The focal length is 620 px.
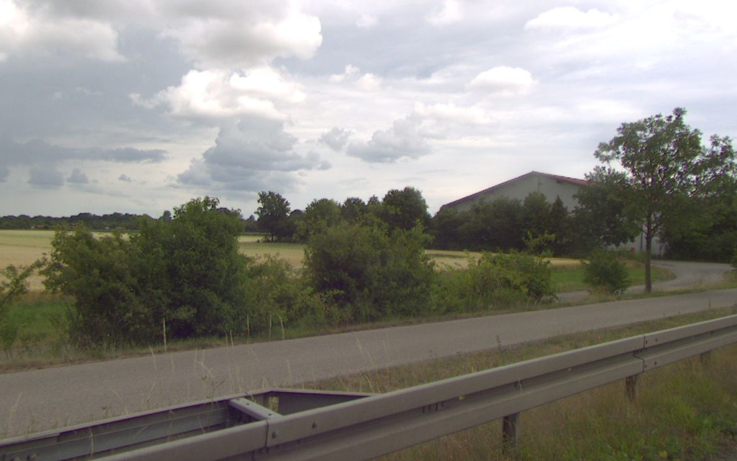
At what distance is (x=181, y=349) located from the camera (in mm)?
8286

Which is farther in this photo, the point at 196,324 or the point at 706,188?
the point at 706,188

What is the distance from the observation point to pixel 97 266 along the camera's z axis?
9.34 m

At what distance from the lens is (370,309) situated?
12615mm

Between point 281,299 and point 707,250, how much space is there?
66983mm

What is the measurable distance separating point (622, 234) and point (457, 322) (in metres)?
55.3

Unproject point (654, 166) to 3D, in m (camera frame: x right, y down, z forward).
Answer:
(10.05, -2.15, 23.33)

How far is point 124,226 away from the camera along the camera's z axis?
10.6 m

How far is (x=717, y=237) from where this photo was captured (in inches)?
2617

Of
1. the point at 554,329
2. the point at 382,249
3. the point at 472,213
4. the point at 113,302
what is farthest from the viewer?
the point at 472,213

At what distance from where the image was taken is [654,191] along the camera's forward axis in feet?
77.0

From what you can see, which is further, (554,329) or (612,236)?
(612,236)

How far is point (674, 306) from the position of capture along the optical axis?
17144 mm

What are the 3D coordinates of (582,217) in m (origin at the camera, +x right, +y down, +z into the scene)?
(21.37, -1.22, 65.22)

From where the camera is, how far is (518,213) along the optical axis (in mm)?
68477

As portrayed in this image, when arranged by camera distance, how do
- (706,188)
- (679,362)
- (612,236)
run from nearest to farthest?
1. (679,362)
2. (706,188)
3. (612,236)

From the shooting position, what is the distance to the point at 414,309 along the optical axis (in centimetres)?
1412

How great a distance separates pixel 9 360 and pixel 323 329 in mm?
5545

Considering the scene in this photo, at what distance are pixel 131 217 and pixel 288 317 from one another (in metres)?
3.19

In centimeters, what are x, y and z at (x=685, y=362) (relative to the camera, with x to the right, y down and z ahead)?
(330, 134, 688)

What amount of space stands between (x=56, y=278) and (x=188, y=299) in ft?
6.71

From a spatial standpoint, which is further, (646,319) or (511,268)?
(511,268)

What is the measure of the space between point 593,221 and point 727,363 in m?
58.5
